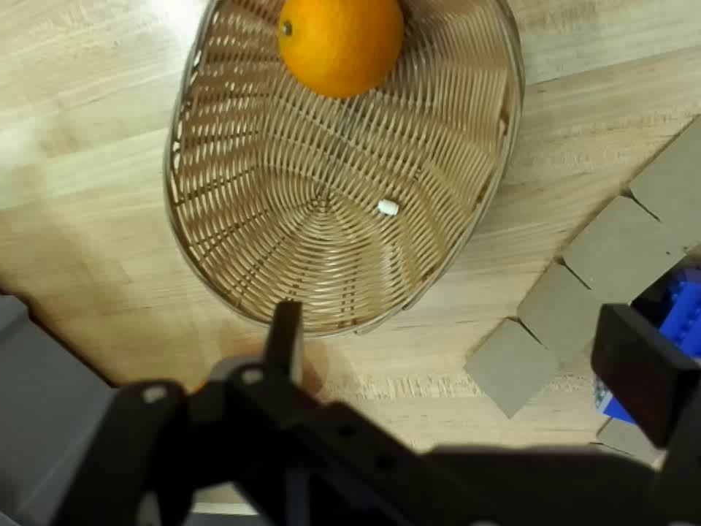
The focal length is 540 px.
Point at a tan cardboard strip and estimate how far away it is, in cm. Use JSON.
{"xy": [511, 366], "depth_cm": 34.5}
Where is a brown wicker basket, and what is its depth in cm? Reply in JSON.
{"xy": [287, 158], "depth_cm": 32.2}
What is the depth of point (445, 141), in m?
0.288
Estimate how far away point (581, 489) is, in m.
0.086
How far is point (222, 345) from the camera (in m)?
0.431
